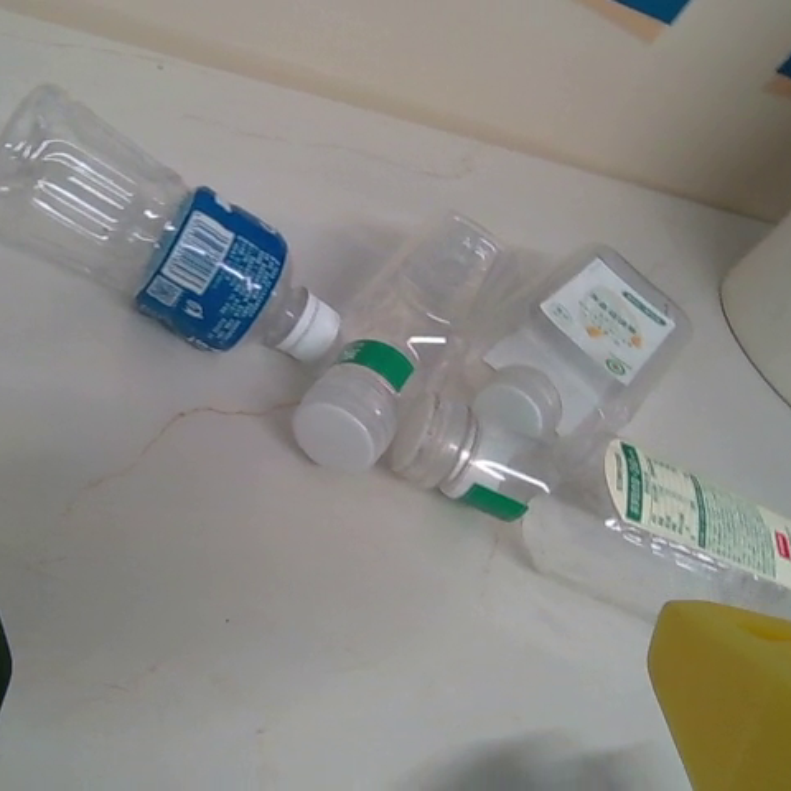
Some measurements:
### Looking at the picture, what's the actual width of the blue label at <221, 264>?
~48 mm

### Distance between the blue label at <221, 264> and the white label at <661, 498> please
~204 mm

